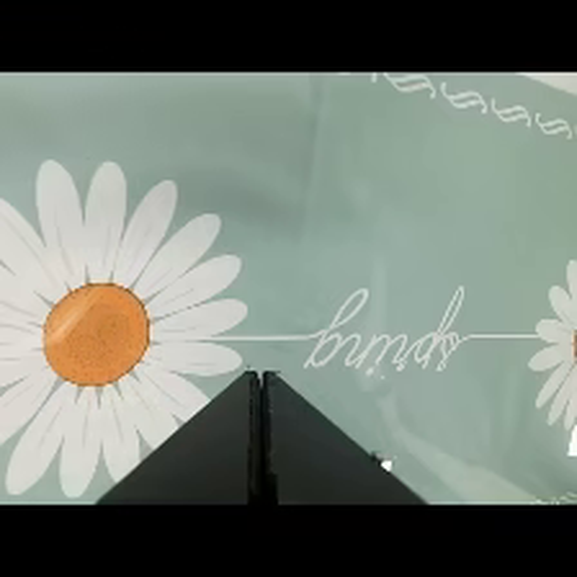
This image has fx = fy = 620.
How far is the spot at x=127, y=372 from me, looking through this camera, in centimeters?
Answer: 22.8
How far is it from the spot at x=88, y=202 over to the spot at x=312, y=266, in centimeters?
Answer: 9.8
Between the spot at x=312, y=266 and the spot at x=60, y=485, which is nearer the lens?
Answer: spot at x=60, y=485
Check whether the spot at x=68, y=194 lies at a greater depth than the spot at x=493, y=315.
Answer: no
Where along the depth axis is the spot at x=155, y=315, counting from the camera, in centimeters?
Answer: 23.0
